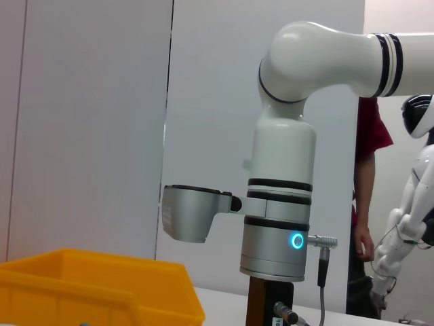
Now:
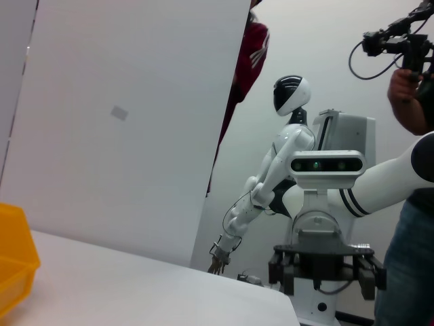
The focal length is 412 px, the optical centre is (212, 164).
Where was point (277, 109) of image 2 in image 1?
[410, 132]
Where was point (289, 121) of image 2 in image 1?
[427, 143]
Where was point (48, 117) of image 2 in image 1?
[188, 180]
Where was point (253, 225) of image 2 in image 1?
[407, 263]
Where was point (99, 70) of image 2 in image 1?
[226, 130]
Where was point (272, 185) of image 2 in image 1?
[421, 215]
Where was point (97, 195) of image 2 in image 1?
[241, 246]
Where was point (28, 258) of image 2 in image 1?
[194, 311]
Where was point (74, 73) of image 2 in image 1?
[205, 137]
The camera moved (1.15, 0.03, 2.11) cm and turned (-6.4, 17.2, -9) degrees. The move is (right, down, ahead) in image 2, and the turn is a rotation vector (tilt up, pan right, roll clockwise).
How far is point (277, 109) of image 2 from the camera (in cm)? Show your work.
In image 1: (410, 132)
Lens distortion: small
Corrected for the turn = (410, 132) rotated by (6.4, -17.2, 9) degrees = (281, 110)
Shift in x = 281 − 277 = 4 px, too small to triangulate
Depth by eye ≈ 210.8 cm
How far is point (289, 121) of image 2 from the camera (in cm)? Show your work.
In image 1: (427, 143)
Lens distortion: small
Corrected for the turn = (427, 143) rotated by (6.4, -17.2, 9) degrees = (293, 122)
Shift in x = 293 − 289 = 4 px, too small to triangulate
Depth by eye ≈ 213.8 cm
